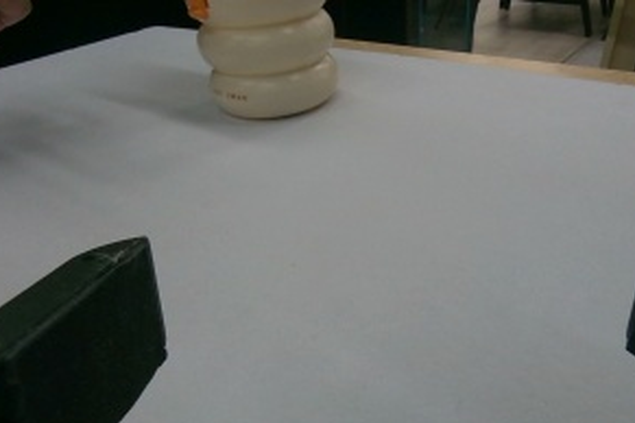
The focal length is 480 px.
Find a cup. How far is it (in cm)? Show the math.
Pixel: (269, 59)
Opposite edges: (206, 59), (332, 59)
Apparent size = 332 - 206 = 126 px
Physical size: about 9.4 cm
Distance = focal length * physical size / apparent size = 480 * 9.4 / 126 = 35.8 cm
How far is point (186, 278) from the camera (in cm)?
22.0
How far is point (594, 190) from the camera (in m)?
0.254
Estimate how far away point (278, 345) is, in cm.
18.4
